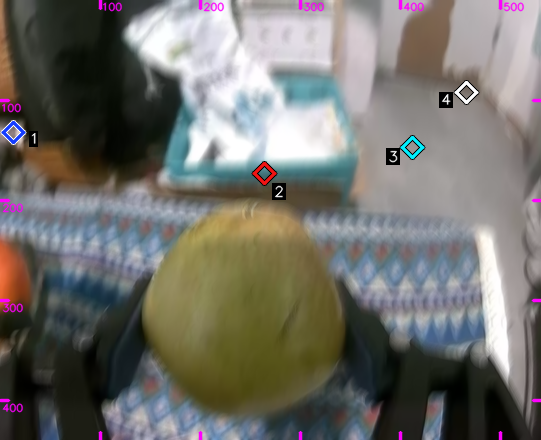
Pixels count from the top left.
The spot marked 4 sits 130.7 cm from the camera.
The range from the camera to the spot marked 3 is 103.8 cm.
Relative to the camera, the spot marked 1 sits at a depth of 76.9 cm.
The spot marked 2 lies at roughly 51.0 cm from the camera.
